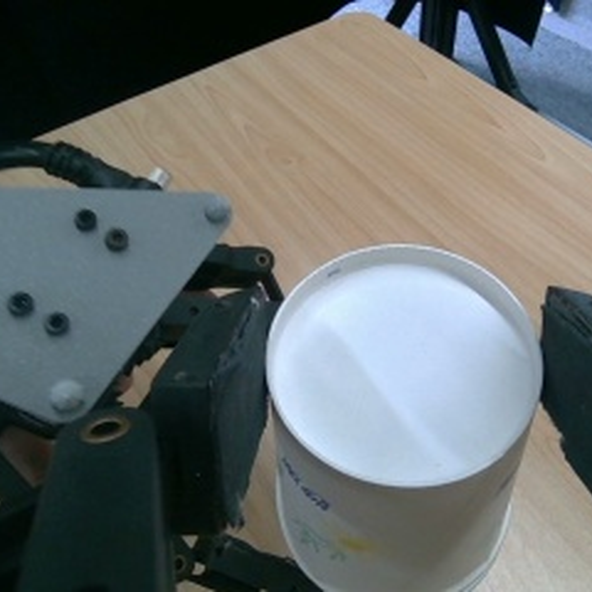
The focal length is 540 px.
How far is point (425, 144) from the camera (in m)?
0.439
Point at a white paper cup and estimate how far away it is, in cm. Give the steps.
Pixel: (405, 361)
Opposite edges: (275, 418), (531, 418)
Apparent size = 531 - 275 = 256 px
Actual size ≈ 4.3 cm
Distance = focal length × actual size / apparent size = 540 × 4.3 / 256 = 9.1 cm
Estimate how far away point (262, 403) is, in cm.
9.8
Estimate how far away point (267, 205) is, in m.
0.402
